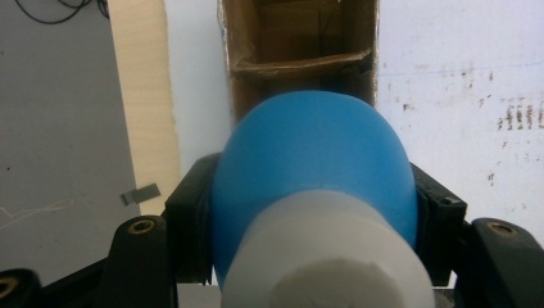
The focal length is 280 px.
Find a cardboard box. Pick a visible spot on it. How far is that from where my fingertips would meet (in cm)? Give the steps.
Where the fingertips would meet: at (296, 172), depth ≈ 11.4 cm
Cardboard box: at (300, 42), depth ≈ 34.0 cm
Ahead = object depth - fingertip depth = 34.0 - 11.4 = 22.6 cm
Right of the fingertips ≈ 2.5 cm
Down from the fingertips ≈ -14.4 cm
Total distance = √(ahead² + right² + down²) = √(22.6² + 2.5² + (-14.4)²) = 26.9 cm
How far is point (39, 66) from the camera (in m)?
1.069
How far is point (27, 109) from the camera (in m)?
1.108
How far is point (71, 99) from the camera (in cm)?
107.9
